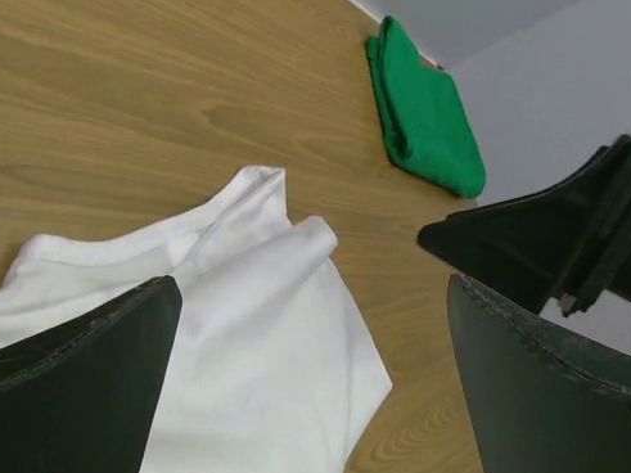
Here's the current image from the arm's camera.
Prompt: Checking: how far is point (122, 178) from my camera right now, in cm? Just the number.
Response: 30.7

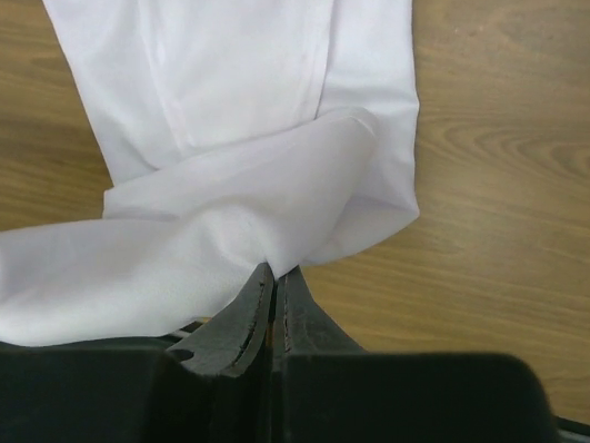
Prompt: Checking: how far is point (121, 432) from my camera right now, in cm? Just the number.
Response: 3.0

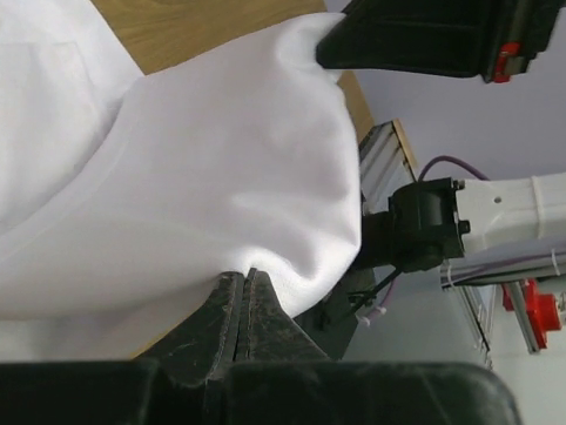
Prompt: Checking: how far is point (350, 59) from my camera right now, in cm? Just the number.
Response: 24.0

